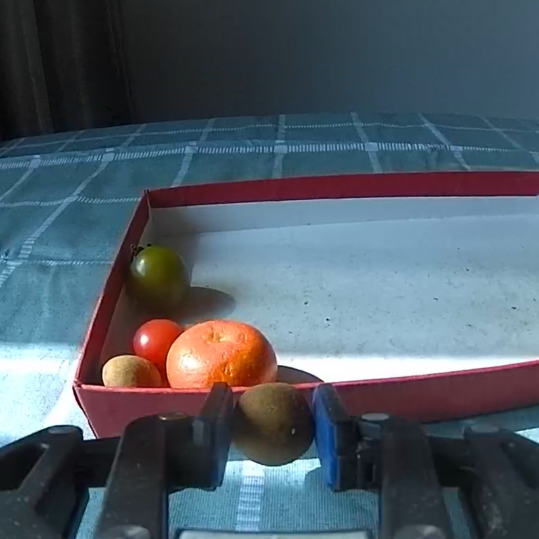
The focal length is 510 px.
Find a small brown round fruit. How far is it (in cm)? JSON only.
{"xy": [272, 433], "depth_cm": 12.5}
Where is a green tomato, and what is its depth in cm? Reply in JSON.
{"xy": [159, 276], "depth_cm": 25.2}
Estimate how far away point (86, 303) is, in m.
0.278
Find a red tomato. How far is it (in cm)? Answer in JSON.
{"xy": [154, 339], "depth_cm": 21.4}
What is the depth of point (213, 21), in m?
1.125
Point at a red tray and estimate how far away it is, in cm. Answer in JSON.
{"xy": [423, 394], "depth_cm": 18.2}
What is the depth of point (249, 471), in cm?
18.1
